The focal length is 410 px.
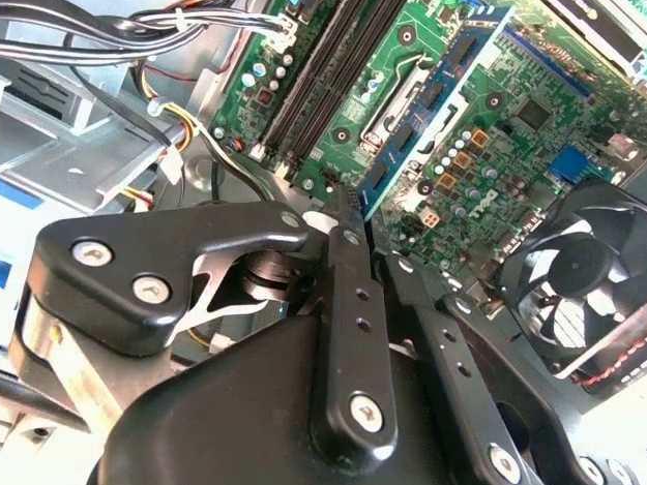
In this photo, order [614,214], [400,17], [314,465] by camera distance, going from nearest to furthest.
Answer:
[314,465]
[614,214]
[400,17]

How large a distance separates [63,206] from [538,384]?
0.167 m

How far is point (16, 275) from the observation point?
157 mm

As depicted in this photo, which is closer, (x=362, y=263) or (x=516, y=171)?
(x=362, y=263)

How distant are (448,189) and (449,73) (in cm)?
17.0

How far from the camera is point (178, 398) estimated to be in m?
0.062

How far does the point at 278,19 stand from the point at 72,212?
0.154m

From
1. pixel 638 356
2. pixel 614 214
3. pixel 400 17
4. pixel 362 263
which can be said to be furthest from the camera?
pixel 400 17

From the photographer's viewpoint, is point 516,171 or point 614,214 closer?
point 614,214

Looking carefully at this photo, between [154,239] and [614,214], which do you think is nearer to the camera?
[154,239]

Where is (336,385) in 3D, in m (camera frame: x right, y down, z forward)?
(0.002, 0.024, 0.069)

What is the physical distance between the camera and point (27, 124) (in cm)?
18.0

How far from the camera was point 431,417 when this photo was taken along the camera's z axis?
0.080m

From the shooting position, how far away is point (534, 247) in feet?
0.884

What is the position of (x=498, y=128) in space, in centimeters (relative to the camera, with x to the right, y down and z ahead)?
(12.3, -8.0, 28.6)

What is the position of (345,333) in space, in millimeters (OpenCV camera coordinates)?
(4, 18, 82)

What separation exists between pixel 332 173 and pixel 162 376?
24.2 centimetres

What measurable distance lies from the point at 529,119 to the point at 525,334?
0.147 metres

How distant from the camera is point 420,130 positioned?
0.485 ft

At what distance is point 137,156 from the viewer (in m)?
0.201

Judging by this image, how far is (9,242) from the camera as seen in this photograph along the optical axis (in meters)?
0.148

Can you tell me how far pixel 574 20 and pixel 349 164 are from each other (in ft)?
0.503

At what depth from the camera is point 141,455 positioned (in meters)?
0.053
